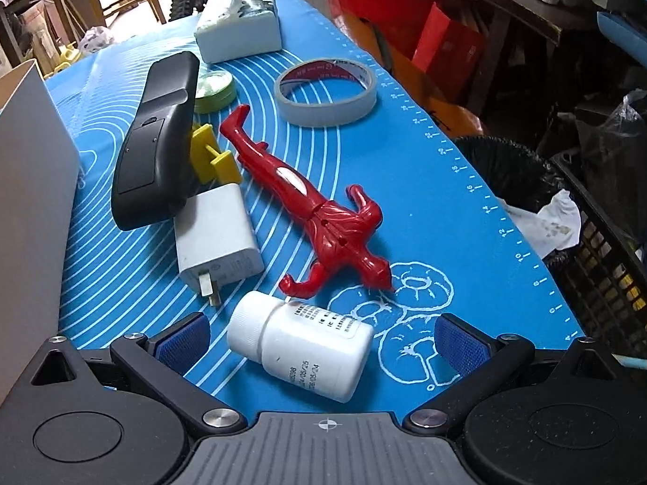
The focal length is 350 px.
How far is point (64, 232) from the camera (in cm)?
21.1
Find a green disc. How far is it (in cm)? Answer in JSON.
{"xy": [214, 89], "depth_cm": 28.8}
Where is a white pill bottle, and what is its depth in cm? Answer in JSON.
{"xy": [301, 345], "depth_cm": 13.8}
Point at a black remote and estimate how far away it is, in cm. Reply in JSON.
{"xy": [157, 137], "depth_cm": 18.9}
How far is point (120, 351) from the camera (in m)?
0.076
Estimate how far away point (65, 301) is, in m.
0.195
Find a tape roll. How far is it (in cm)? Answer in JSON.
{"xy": [326, 91], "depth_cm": 30.0}
